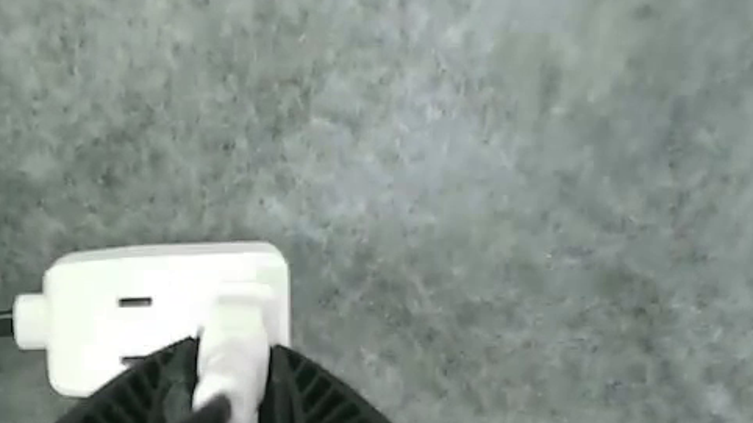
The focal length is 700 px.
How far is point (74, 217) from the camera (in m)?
0.154
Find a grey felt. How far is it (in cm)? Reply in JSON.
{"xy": [475, 89], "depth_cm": 15.3}
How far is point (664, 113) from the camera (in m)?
0.156
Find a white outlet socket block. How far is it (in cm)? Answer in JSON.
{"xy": [114, 306], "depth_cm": 13.8}
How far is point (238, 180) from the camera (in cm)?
15.4
